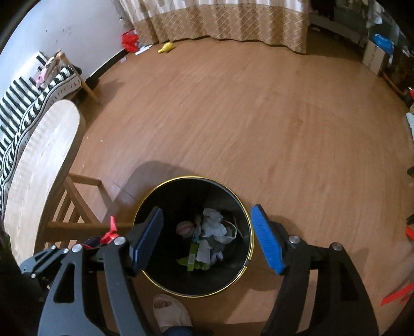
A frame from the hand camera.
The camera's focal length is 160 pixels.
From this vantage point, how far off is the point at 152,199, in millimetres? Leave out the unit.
322
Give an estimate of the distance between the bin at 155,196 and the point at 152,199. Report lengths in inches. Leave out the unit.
0.4
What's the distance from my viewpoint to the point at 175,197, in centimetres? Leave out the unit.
38.1
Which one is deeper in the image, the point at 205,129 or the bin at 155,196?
point at 205,129
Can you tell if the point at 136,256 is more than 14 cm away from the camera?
no
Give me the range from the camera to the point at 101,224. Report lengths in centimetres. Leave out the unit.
35.9
